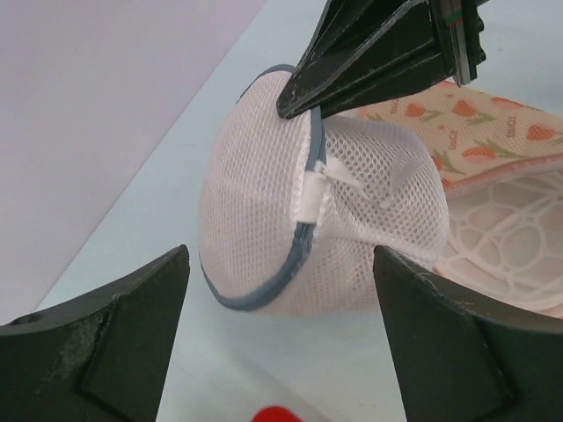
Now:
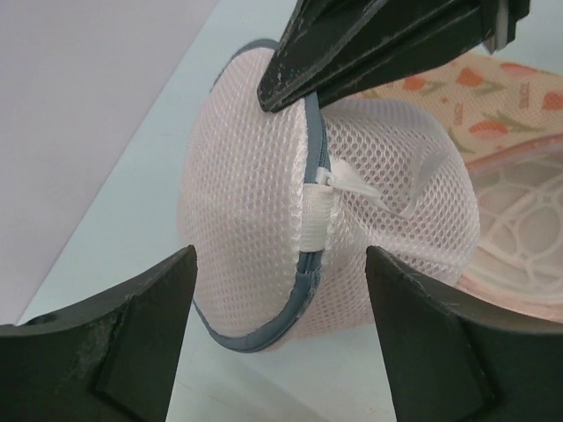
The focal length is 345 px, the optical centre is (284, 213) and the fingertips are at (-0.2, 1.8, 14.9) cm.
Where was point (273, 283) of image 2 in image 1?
[275, 246]
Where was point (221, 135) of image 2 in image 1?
[244, 135]
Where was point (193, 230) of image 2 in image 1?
[214, 209]
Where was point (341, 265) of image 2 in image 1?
[331, 247]
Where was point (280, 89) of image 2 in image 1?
[293, 102]
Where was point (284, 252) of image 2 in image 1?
[285, 221]
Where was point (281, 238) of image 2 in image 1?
[284, 211]
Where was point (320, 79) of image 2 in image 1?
[323, 96]
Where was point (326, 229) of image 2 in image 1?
[319, 207]
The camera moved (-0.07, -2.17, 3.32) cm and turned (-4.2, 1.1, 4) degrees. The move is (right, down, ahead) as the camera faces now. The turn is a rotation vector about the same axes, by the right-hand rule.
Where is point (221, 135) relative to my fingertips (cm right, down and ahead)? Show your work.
Match in image 1: (244, 135)
Lens distortion: small
Without the rotation = (244, 135) rotated by (4.2, -1.1, -4) degrees = (230, 111)
Shift in y = 111 - 135 = -24 px
Pixels from centre = 111 - 213 = -102 px
Depth = (focal length * move down - pixels from centre * move ahead) / shift = (345 * (-2.17) - (-102) * 3.32) / (-24) = (-748.65 - (-338.64)) / (-24) = -410.01 / (-24) = 17.1 cm
Right of the camera = (x - centre x) * depth / focal length = (221 - 284) * 17.1 / 345 = -3.1 cm
Down from the camera = (y - centre y) * depth / focal length = (135 - 213) * 17.1 / 345 = -3.9 cm
From the fingertips = (right, down, depth) - fingertips = (-3.1, -3.9, 17.1) - (-0.2, 1.8, 14.9) = (-2.9, -5.7, 2.2) cm
Would the fingertips close on that exact spot? no
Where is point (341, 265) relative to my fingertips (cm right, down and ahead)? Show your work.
Match in image 1: (331, 247)
Lens distortion: small
Without the rotation = (331, 247) rotated by (4.2, -1.1, -4) degrees = (325, 218)
Shift in y = 218 - 265 = -47 px
Pixels from centre = 218 - 213 = 5 px
Depth = (focal length * move down - pixels from centre * move ahead) / shift = (345 * (-2.17) - 5 * 3.32) / (-47) = (-748.65 - 16.6) / (-47) = -765.25 / (-47) = 16.3 cm
Right of the camera = (x - centre x) * depth / focal length = (341 - 284) * 16.3 / 345 = 2.7 cm
Down from the camera = (y - centre y) * depth / focal length = (265 - 213) * 16.3 / 345 = 2.5 cm
From the fingertips = (right, down, depth) - fingertips = (2.7, 2.5, 16.3) - (-0.2, 1.8, 14.9) = (2.9, 0.7, 1.4) cm
Would the fingertips close on that exact spot? maybe
